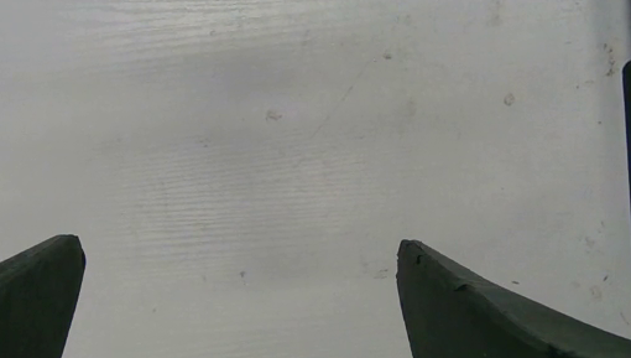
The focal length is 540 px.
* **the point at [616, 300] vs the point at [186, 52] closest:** point at [186, 52]
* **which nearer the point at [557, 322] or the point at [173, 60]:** point at [557, 322]
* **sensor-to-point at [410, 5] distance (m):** 0.302
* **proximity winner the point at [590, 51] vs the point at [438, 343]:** point at [438, 343]
